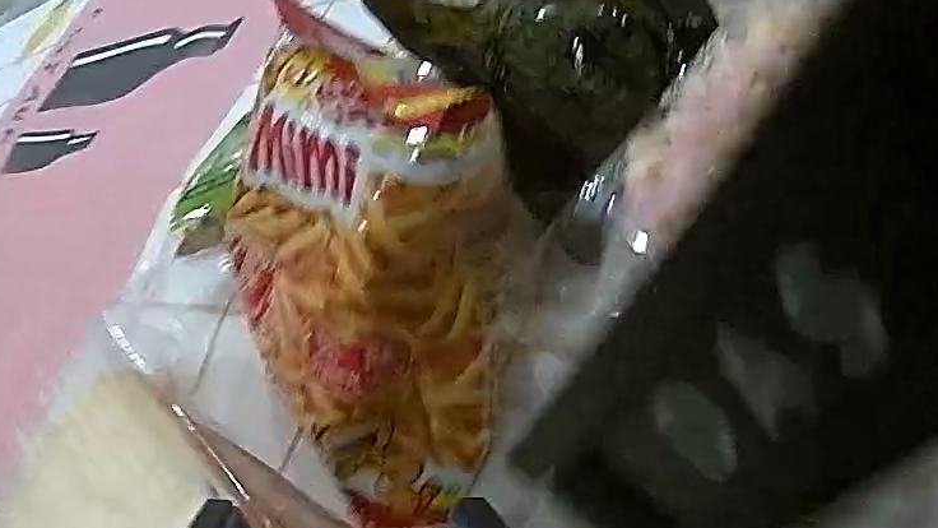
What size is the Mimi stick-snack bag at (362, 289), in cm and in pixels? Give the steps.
True size ~ 8.3 cm
Endpoints: (345, 494), (383, 52)
Size in pixels = sqrt((383 - 345)**2 + (494 - 52)**2) = 444 px
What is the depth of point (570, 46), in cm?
18.4
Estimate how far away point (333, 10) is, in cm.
34.7
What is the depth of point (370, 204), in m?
0.150
